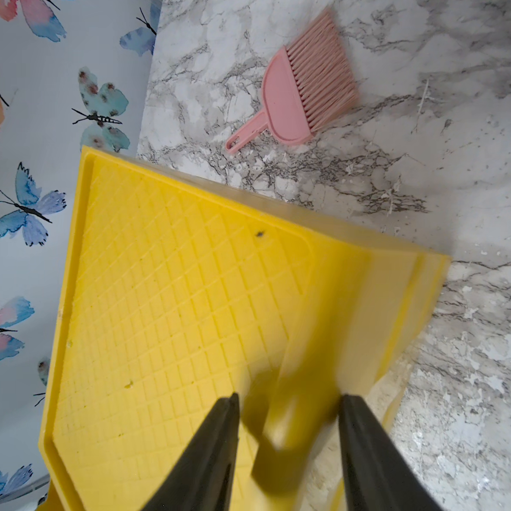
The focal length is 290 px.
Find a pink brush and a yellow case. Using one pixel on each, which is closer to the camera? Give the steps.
Pink brush: at (308, 86), depth ≈ 33.7 cm
Yellow case: at (225, 291), depth ≈ 10.6 cm
Compare the depths: 10.6 < 33.7
Closer: yellow case
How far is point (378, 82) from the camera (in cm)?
29.9
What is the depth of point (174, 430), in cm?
12.2
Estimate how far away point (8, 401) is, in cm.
57.2
